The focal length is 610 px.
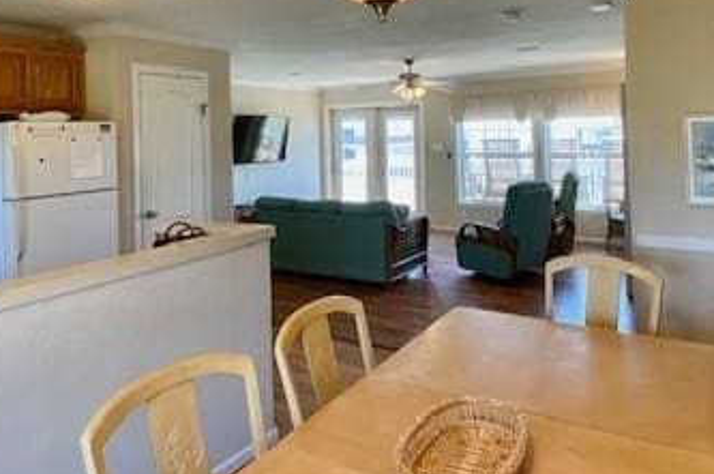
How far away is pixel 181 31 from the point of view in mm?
4588

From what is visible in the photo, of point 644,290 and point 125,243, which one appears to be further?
point 125,243

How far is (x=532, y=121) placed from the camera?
8261mm

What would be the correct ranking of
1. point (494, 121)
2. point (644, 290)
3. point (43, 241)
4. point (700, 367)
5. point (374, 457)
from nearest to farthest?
point (374, 457) → point (700, 367) → point (644, 290) → point (43, 241) → point (494, 121)

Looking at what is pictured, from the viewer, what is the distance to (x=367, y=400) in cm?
178

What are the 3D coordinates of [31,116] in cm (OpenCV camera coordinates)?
(-207, -78, 392)

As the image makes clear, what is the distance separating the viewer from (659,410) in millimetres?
1646

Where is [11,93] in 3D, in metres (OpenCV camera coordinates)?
(-2.29, -0.97, 4.08)

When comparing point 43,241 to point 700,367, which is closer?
point 700,367

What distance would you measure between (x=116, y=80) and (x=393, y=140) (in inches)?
231

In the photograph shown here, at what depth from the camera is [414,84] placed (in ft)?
23.2

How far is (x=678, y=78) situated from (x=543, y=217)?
3.31 metres

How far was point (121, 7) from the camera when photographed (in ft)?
12.6

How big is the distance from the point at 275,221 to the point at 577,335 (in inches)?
190

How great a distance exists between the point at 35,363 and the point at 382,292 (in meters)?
4.21

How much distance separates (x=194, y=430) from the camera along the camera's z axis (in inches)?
59.2

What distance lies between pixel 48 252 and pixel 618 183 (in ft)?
21.8

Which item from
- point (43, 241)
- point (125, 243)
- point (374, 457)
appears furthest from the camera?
point (125, 243)

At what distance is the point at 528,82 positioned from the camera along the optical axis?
26.8ft

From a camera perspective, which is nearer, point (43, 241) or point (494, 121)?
point (43, 241)

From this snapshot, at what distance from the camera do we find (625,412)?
64.7 inches

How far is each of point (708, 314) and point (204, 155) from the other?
381 centimetres

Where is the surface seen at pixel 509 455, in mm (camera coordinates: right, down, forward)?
(337, 473, 1374)
